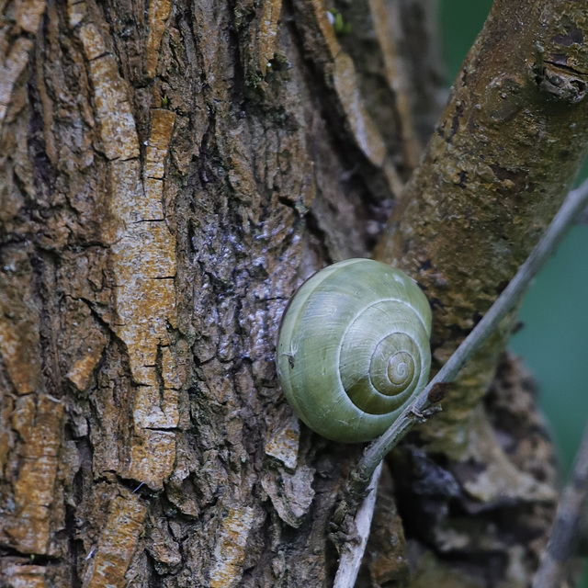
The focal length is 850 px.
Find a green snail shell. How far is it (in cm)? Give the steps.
Position in the image: (354, 349)
Opposite edges: (332, 437), (376, 261)
Span in the image = sqrt((376 - 332)^2 + (437 - 261)^2) = 181 px
Real span ≈ 2.1 cm
Depth = focal length * real span / span in the image = 850 * 2.1 / 181 = 9.9 cm
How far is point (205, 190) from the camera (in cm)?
10.1
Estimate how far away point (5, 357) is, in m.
0.089
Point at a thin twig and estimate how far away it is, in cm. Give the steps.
Position in the image: (363, 534)
Opposite edges: (343, 587), (381, 462)
Span in the image = sqrt((381 - 343)^2 + (587 - 462)^2) = 131 px
Real span ≈ 1.5 cm
Depth = focal length * real span / span in the image = 850 * 1.5 / 131 = 9.7 cm
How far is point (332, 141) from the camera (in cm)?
11.7
